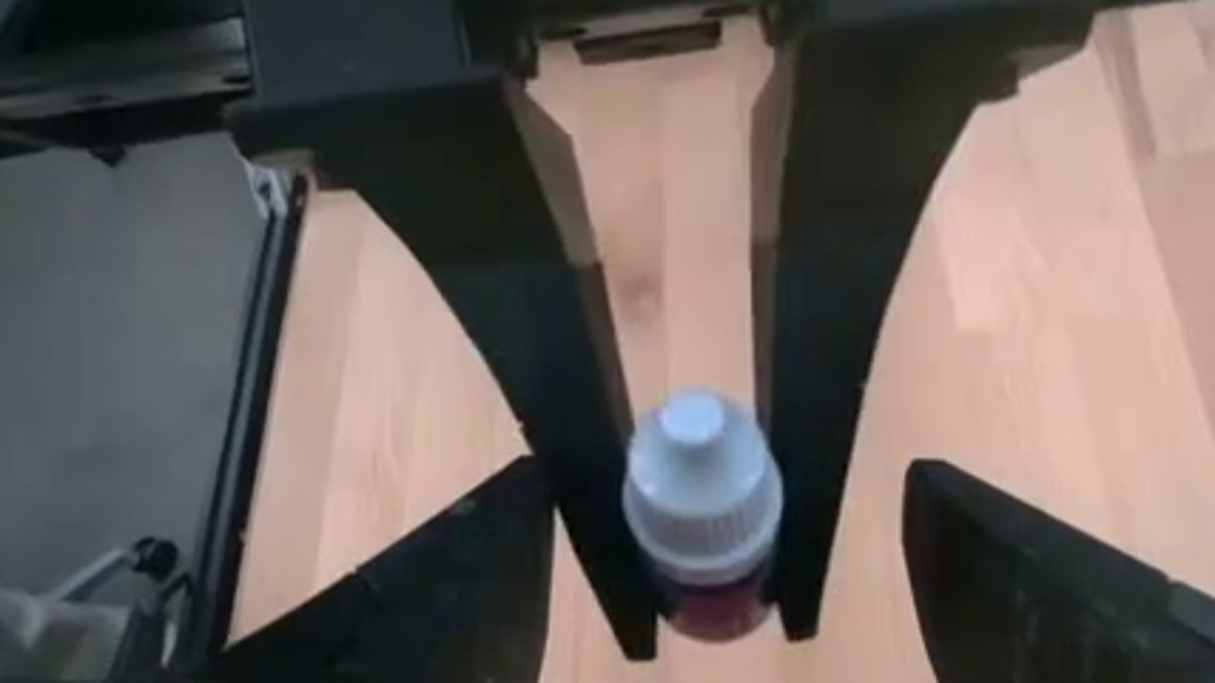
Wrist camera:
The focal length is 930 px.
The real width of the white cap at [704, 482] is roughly 17 millimetres.
